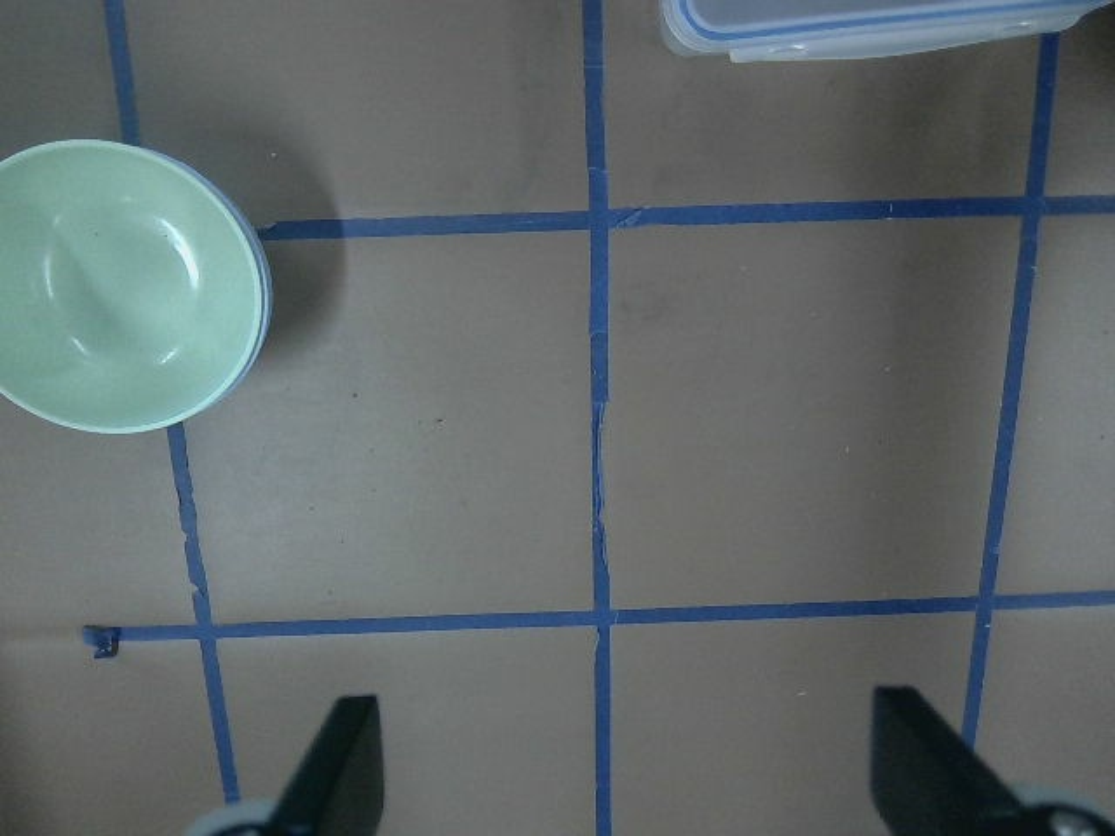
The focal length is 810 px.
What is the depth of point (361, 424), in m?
0.471
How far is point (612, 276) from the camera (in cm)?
45.0
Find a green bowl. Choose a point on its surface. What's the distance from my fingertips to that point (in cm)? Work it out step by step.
Where the fingertips would meet: pixel (620, 709), depth: about 16.0 cm
Green bowl: pixel (136, 279), depth: about 43.3 cm
Ahead = object depth - fingertip depth = 43.3 - 16.0 = 27.3 cm
Right of the fingertips: about -23.9 cm
Down from the fingertips: about -13.2 cm
Straight-line distance = sqrt(ahead^2 + right^2 + down^2) = sqrt(27.3^2 + (-23.9)^2 + (-13.2)^2) = 38.6 cm
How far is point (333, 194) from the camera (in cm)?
43.8
